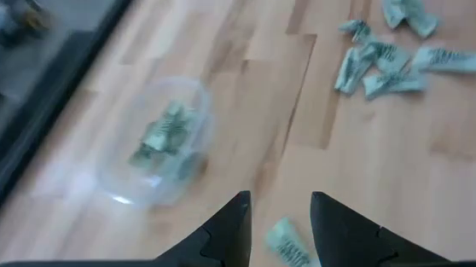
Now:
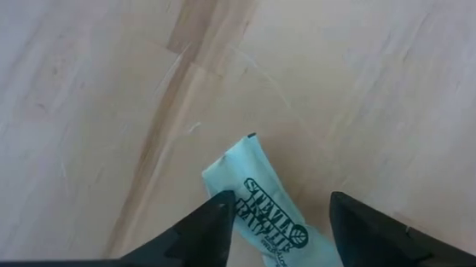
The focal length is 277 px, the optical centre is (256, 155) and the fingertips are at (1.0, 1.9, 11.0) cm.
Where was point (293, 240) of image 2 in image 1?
[303, 260]
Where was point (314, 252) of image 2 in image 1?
[313, 266]
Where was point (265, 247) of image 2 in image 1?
out of view
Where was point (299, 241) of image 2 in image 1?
[306, 260]
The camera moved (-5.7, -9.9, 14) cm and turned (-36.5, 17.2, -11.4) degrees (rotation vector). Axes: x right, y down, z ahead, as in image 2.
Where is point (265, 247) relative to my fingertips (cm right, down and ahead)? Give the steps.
In image 1: out of view, so can't triangulate
Depth ≈ 11.3 cm
Right of the camera = (x - centre x) * depth / focal length = (265 - 256) * 11.3 / 277 = 0.4 cm
Down from the camera = (y - centre y) * depth / focal length = (247 - 155) * 11.3 / 277 = 3.8 cm
From the fingertips = (right, down, depth) - fingertips = (0.4, 3.8, 11.3) - (1.0, 1.9, 11.0) = (-0.6, 1.9, 0.3) cm
Between the fingers? no
